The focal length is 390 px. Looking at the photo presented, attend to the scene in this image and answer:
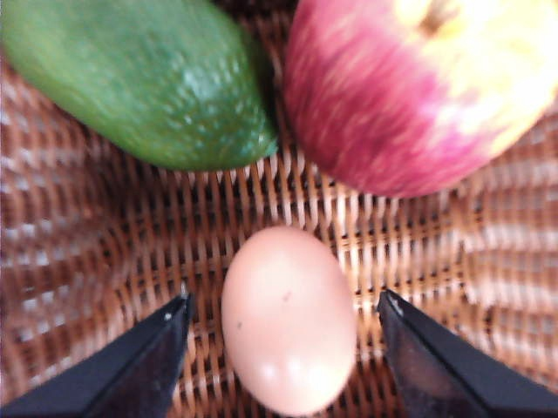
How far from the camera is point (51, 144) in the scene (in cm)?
12.5

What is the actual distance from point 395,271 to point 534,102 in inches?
3.29

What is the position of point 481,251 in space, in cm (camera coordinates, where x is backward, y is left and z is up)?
(-15.1, -7.3, -1.6)

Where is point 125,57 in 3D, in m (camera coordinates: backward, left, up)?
(-0.096, 0.039, 0.036)

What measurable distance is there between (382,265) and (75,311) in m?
0.109

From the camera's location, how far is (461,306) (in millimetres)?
161

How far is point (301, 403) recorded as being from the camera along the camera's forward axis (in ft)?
0.396

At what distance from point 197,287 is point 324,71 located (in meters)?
0.098

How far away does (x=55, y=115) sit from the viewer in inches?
5.05

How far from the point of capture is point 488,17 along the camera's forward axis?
86 mm

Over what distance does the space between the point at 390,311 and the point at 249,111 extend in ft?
0.228

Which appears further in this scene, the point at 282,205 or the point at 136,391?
the point at 282,205

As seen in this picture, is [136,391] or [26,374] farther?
[26,374]

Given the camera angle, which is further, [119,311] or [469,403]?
[119,311]

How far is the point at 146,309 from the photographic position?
0.492ft

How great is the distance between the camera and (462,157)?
0.308ft

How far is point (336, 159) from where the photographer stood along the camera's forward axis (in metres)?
0.106

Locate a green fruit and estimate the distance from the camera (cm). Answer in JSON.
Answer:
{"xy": [139, 79], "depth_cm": 9.8}
